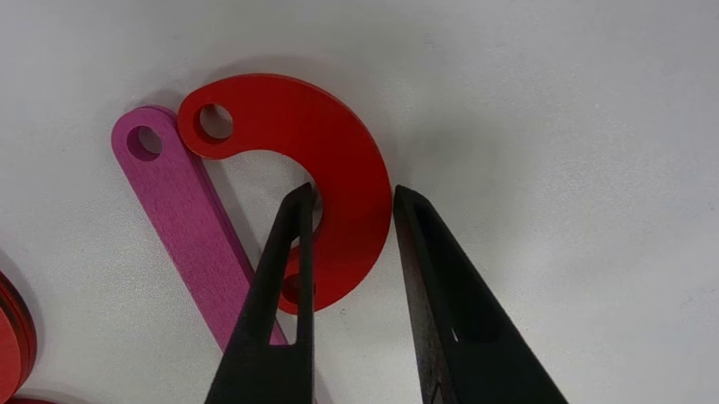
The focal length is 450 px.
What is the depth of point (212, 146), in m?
0.101
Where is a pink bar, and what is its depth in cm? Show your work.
Pixel: (180, 212)
Endpoints: (161, 240), (222, 206)
Apparent size = √((222 - 161)² + (240 - 206)²) = 70 px
Real size ≈ 1.8 cm
Distance from the camera = focal length × real size / apparent size = 450 × 1.8 / 70 = 11.6 cm
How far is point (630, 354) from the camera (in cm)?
12.6
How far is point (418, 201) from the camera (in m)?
0.100
